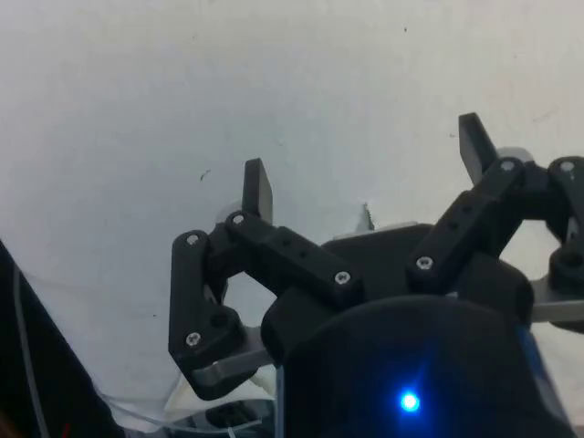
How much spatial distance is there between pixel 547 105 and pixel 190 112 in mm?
300

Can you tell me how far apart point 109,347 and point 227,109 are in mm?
367

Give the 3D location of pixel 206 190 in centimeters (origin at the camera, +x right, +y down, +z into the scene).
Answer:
(-8.3, -3.7, 52.8)

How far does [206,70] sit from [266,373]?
39.4 centimetres

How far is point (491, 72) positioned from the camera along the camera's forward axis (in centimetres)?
44.7

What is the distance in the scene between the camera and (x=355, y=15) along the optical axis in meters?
0.42

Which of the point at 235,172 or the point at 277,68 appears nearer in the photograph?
the point at 277,68

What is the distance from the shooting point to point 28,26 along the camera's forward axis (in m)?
0.43

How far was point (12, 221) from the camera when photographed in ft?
1.83

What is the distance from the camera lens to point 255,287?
61.1 cm

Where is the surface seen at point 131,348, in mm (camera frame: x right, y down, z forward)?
(-199, 147, 685)

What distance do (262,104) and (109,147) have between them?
145 millimetres

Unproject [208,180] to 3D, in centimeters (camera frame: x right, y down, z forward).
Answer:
(-8.0, -4.6, 52.1)

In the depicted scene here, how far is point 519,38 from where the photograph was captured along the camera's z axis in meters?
0.43

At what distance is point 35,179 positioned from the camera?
20.69 inches

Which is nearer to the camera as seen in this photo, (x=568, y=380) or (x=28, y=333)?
(x=28, y=333)

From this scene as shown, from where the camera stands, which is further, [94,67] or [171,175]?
[171,175]

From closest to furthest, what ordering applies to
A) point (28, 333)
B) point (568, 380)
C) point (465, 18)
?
1. point (465, 18)
2. point (28, 333)
3. point (568, 380)

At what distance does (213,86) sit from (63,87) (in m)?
0.12

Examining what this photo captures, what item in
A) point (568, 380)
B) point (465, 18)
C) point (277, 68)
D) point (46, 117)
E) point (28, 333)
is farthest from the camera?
point (568, 380)

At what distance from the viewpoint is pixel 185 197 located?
0.54 metres

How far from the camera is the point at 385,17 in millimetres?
421

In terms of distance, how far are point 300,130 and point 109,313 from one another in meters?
0.33
